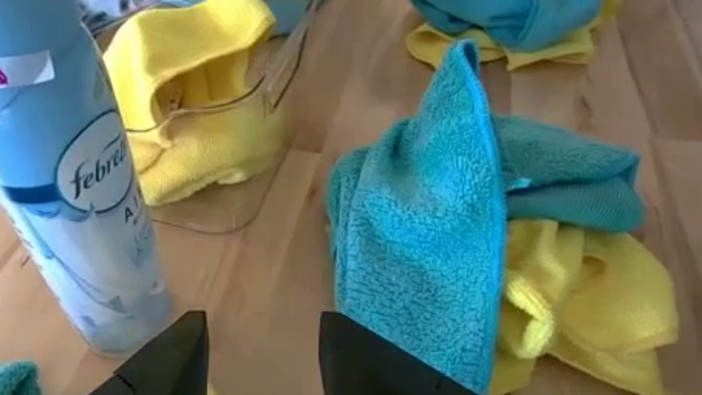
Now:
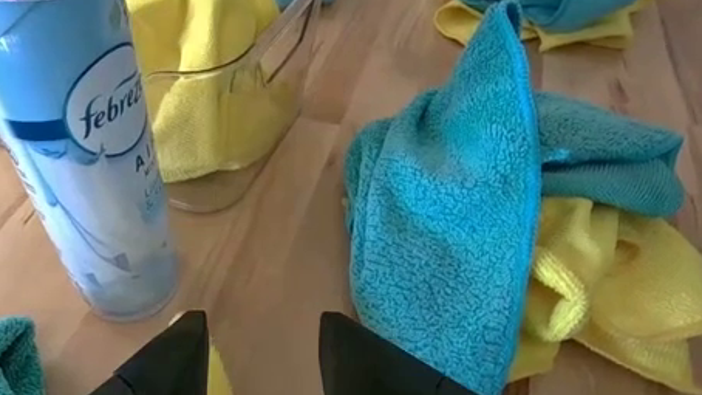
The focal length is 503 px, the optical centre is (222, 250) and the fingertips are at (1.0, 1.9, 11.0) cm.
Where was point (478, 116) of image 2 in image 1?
[444, 149]
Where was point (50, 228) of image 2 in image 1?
[47, 277]
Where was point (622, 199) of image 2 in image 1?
[585, 218]
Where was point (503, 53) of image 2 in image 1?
[464, 89]
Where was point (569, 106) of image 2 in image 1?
[533, 129]
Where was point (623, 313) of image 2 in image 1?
[593, 327]
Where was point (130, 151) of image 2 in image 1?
[118, 205]
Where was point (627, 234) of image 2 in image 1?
[592, 250]
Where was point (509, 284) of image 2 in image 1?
[482, 307]
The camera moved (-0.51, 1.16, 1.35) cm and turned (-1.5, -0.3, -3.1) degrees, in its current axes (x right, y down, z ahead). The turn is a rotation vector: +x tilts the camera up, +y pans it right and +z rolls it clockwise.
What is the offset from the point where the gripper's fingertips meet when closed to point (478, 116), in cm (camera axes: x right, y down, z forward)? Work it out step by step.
Same point in image 1: (444, 149)
Lens distortion: small
Corrected for the turn = (444, 149) rotated by (1.5, 0.3, 3.1) degrees = (454, 147)
Shift in y = 147 − 116 = 31 px
Pixels from centre = 147 − 250 = -103 px
Depth = (focal length × move down − pixels from centre × move ahead) ÷ shift = (503 × 1.16 − (-103) × 1.35) ÷ 31 = (583.48 − (-139.05)) ÷ 31 = 722.53 ÷ 31 = 23.3 cm
Right of the camera ≈ 12.0 cm
Down from the camera ≈ -6.3 cm
Offset = (right, down, depth) − fingertips = (12.0, -6.3, 23.3) − (1.0, 1.9, 11.0) = (11.0, -8.2, 12.3) cm
Between the fingers? no
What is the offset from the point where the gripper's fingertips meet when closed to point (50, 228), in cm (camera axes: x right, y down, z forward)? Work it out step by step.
Same point in image 1: (47, 277)
Lens distortion: small
Corrected for the turn = (47, 277) rotated by (1.5, 0.3, 3.1) degrees = (49, 254)
Shift in y = 254 − 228 = 26 px
Pixels from centre = 254 − 250 = 4 px
Depth = (focal length × move down − pixels from centre × move ahead) ÷ shift = (503 × 1.16 − 4 × 1.35) ÷ 26 = (583.48 − 5.4) ÷ 26 = 578.08 ÷ 26 = 22.2 cm
Right of the camera = (x − centre x) × depth ÷ focal length = (50 − 222) × 22.2 ÷ 503 = -7.6 cm
Down from the camera = (y − centre y) × depth ÷ focal length = (228 − 250) × 22.2 ÷ 503 = -1.0 cm
Offset = (right, down, depth) − fingertips = (-7.6, -1.0, 22.2) − (1.0, 1.9, 11.0) = (-8.6, -2.9, 11.2) cm
Between the fingers? no
